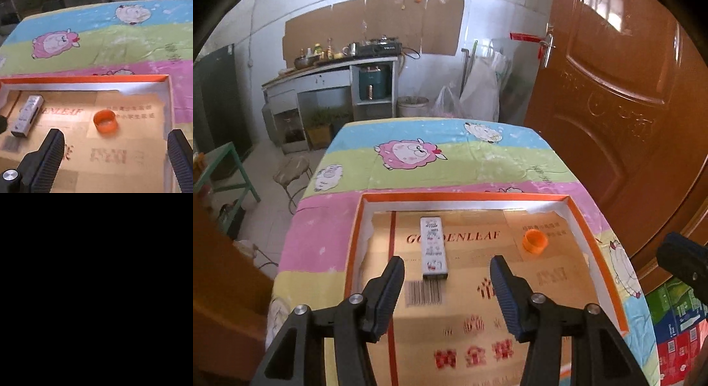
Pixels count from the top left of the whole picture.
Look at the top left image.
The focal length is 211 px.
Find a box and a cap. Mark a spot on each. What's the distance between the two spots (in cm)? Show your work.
Box: at (26, 116), depth ~ 29.6 cm
Cap: at (106, 122), depth ~ 28.1 cm
Gap across the image ~ 12.4 cm
Depth gap = 29.6 - 28.1 = 1.5 cm
Distance = sqrt(gap across the image**2 + depth gap**2) = sqrt(12.4**2 + 1.5**2) = 12.5 cm
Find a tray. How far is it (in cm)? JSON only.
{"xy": [169, 117], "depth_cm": 26.3}
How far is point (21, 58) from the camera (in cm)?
44.3
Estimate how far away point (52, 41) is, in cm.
47.0
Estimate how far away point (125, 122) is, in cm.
28.1
